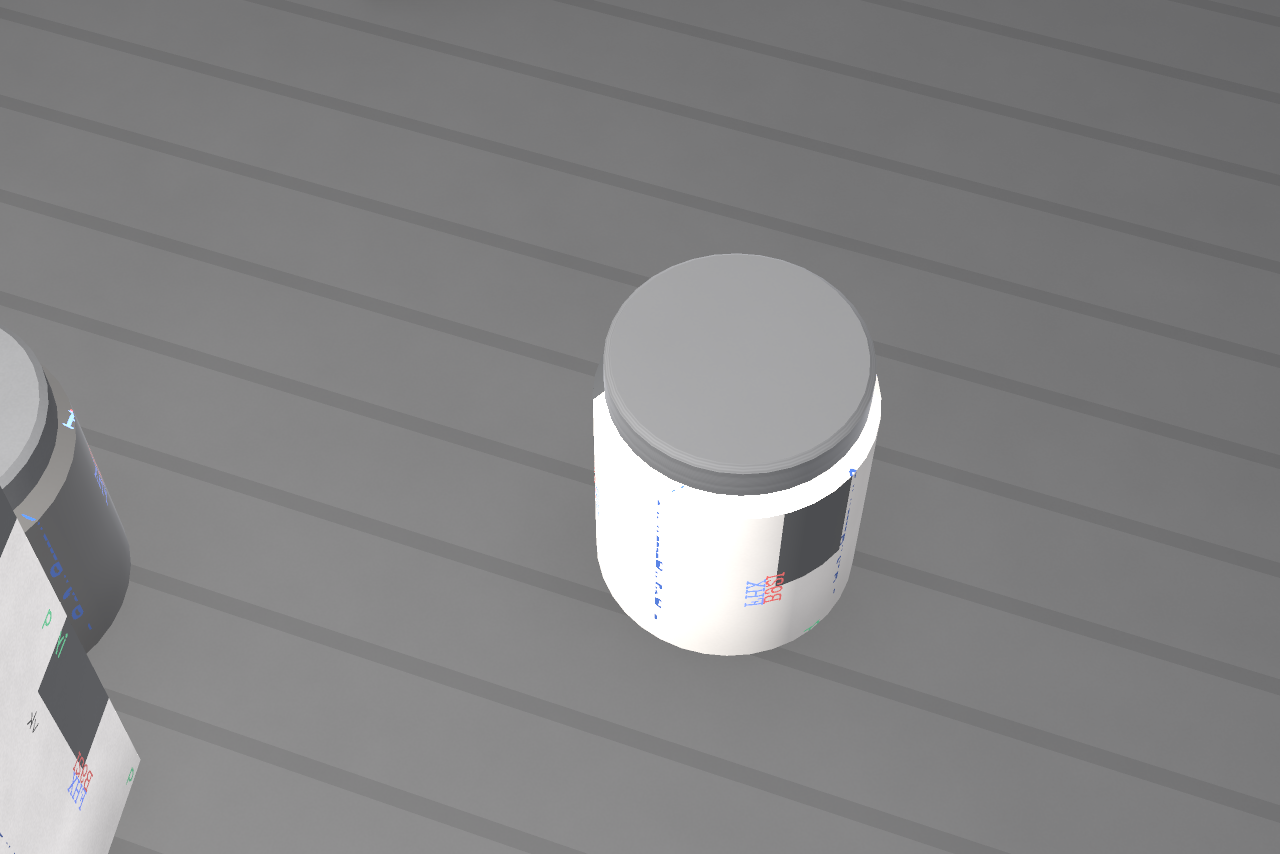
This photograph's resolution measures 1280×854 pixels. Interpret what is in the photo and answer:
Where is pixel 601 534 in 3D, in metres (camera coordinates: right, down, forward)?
(-0.012, 0.033, 0.585)

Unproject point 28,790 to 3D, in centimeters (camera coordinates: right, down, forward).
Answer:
(-15.9, 9.4, 49.1)

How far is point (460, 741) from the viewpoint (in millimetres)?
580

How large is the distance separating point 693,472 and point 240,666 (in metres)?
0.173

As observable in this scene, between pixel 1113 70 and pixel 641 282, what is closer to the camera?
pixel 641 282

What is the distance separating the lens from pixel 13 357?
21.20 inches

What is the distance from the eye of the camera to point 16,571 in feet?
1.520

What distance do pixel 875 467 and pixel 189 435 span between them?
9.16 inches

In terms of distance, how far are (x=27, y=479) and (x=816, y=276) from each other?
229 millimetres

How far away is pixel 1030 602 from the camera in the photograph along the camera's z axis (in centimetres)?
60.8

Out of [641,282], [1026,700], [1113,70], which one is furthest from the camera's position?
[1113,70]

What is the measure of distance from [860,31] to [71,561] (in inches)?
14.86

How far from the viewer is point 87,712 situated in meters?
0.525

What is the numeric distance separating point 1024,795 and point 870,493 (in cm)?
11.4

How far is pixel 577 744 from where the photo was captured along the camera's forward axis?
1.902 feet

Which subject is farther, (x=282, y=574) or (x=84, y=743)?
(x=282, y=574)

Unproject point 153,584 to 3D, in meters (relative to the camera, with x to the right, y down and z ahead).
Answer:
(-0.157, 0.051, 0.610)

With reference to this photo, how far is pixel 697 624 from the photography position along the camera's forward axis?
0.576 m

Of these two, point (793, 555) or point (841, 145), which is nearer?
point (793, 555)

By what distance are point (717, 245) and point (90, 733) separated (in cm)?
28.7

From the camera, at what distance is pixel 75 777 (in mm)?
523

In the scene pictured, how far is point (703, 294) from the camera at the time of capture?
542 millimetres

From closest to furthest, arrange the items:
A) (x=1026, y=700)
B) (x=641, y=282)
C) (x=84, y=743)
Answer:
(x=84, y=743) < (x=1026, y=700) < (x=641, y=282)
